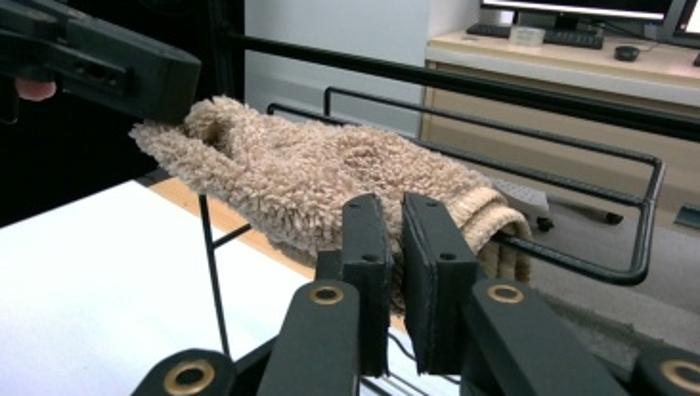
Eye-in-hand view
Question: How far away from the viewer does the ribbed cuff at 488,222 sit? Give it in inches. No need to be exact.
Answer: 4in

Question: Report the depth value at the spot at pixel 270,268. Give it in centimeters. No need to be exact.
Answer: 52cm

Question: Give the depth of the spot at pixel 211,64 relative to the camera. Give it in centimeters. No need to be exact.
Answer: 153cm

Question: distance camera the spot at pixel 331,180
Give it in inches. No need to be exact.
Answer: 5in

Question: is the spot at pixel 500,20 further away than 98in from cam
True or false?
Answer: false

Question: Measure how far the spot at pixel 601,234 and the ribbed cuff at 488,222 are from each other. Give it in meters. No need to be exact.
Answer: 1.92m

